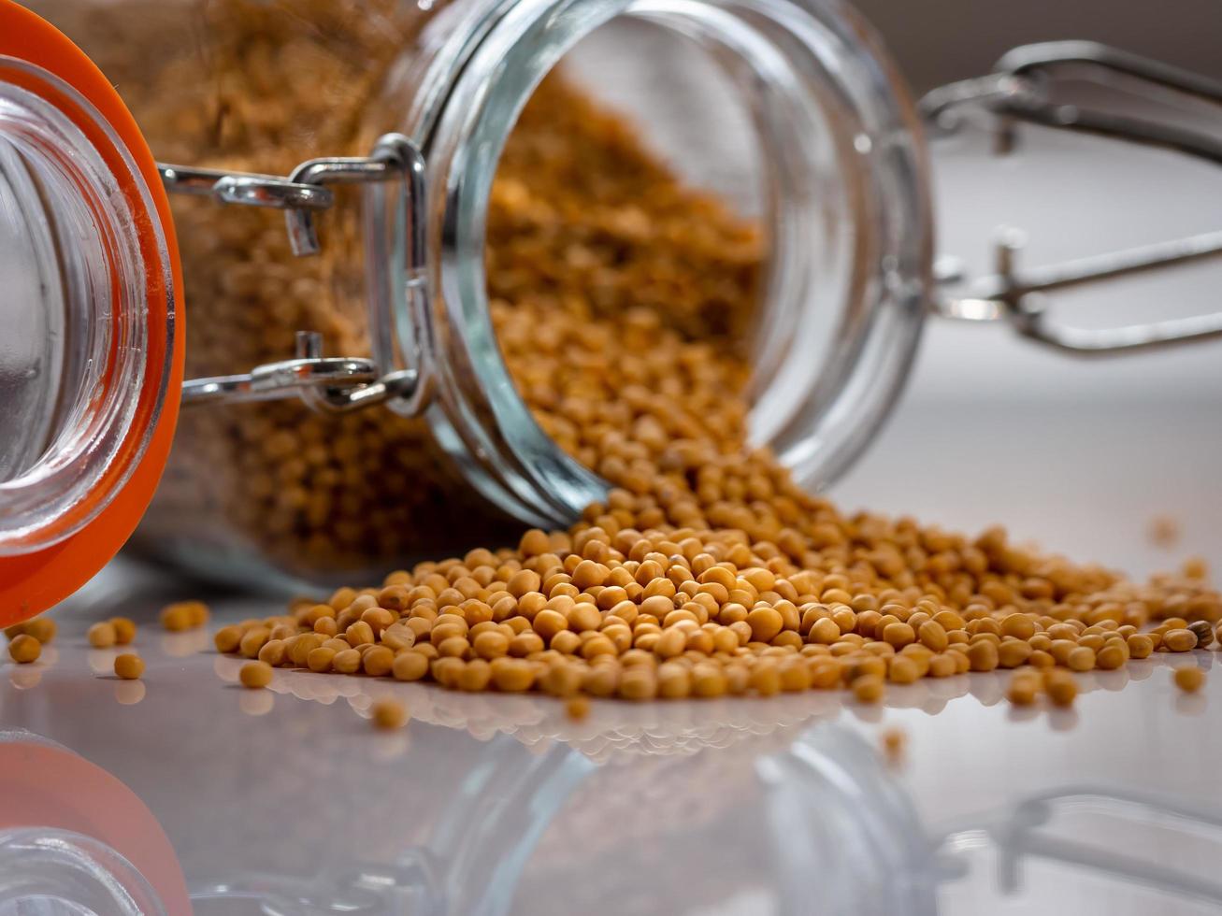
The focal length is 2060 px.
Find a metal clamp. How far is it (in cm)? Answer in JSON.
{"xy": [382, 281], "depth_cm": 15.1}
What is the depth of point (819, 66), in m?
0.179
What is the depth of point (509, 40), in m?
0.150
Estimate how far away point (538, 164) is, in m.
0.189
